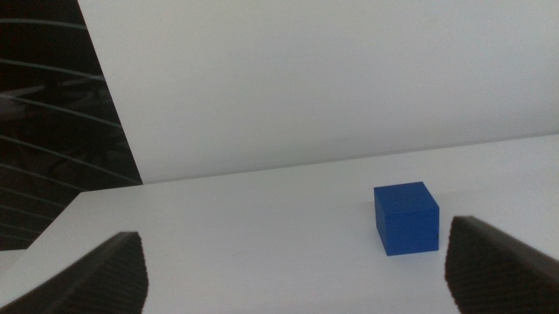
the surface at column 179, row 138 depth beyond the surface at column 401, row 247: 24.5 centimeters
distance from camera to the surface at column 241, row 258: 42.1 centimeters
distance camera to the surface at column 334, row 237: 43.0 centimeters
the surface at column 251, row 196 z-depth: 53.5 centimeters
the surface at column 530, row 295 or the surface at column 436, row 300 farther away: the surface at column 436, row 300
